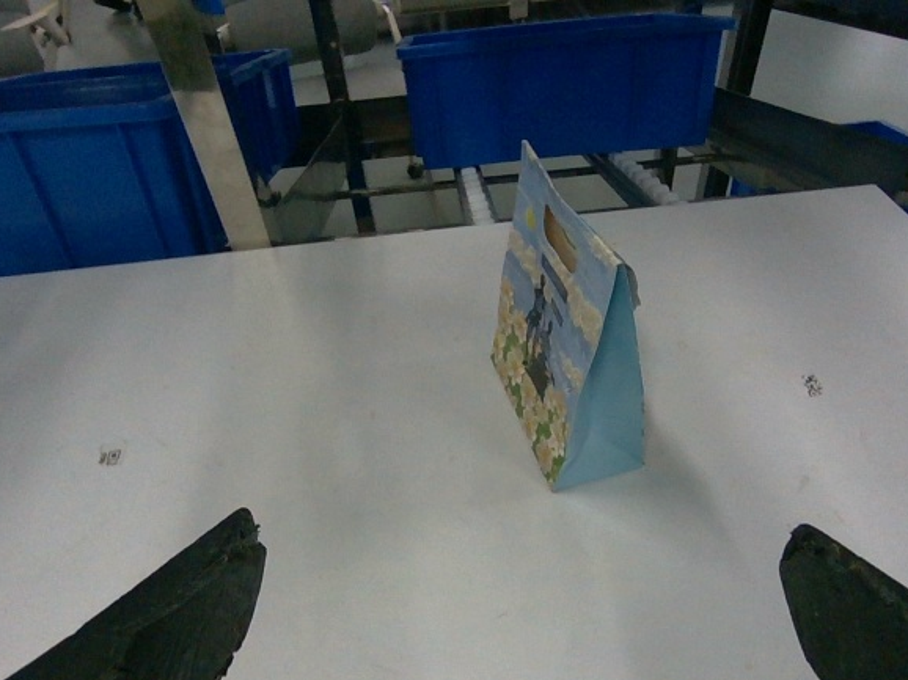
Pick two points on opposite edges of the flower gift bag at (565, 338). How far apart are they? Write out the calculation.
True size ≈ 16.1 cm
Edge pixels: (555, 190), (575, 484)
Size in pixels = sqrt((575 - 555)^2 + (484 - 190)^2) = 295 px
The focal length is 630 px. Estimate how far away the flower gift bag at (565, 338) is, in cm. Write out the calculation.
Distance = focal length * true size / size in pixels = 630 * 16.1 / 295 = 34.4 cm
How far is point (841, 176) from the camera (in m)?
0.77
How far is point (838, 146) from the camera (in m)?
0.77
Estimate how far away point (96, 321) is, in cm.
52.0
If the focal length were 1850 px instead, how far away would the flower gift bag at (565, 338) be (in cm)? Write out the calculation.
Distance = focal length * true size / size in pixels = 1850 * 16.1 / 295 = 101.0 cm
